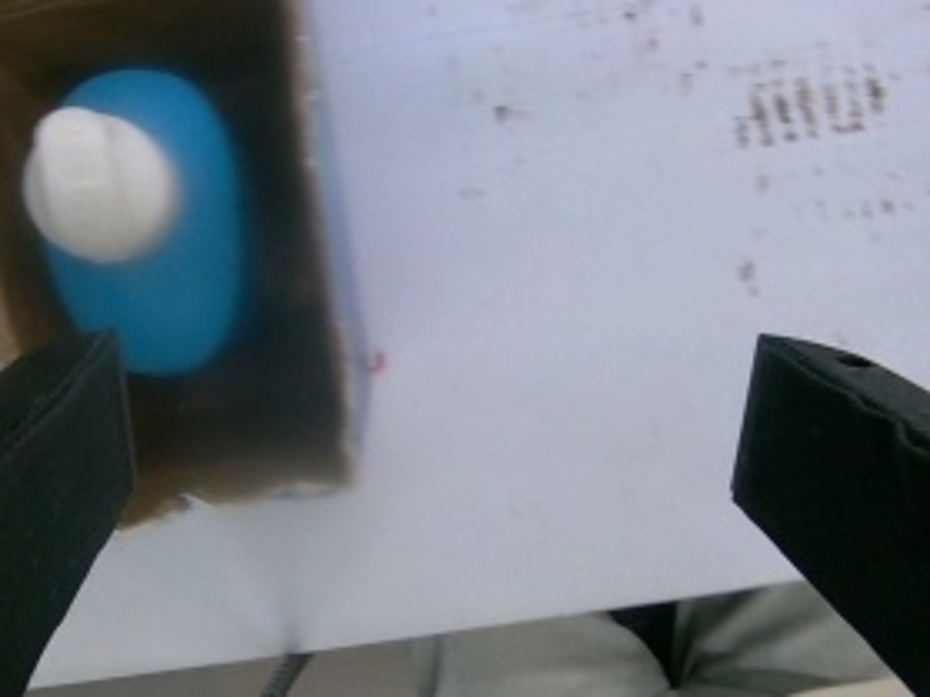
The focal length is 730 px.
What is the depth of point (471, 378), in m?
0.362
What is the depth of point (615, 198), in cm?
35.3
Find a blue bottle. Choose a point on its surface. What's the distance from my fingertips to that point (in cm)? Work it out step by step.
Where the fingertips would meet: pixel (422, 362), depth: about 11.4 cm
Blue bottle: pixel (155, 241), depth: about 17.2 cm
Forward = object depth - fingertip depth = 17.2 - 11.4 = 5.8 cm
Right of the fingertips: about -5.9 cm
Down from the fingertips: about -2.5 cm
Straight-line distance = sqrt(forward^2 + right^2 + down^2) = sqrt(5.8^2 + (-5.9)^2 + (-2.5)^2) = 8.6 cm
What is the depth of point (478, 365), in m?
0.361
